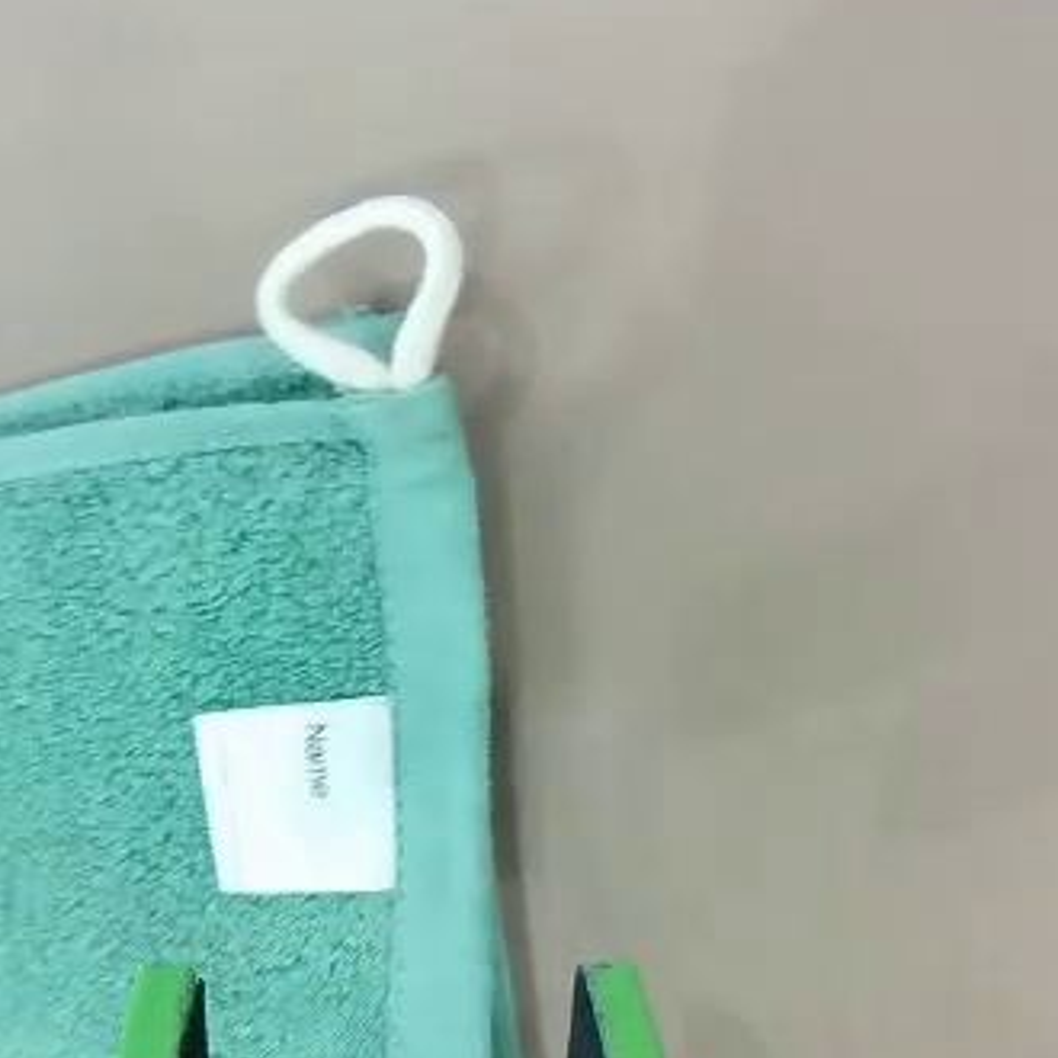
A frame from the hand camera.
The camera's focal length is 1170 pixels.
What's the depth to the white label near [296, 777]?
19.2 cm.
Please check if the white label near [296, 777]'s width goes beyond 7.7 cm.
No.
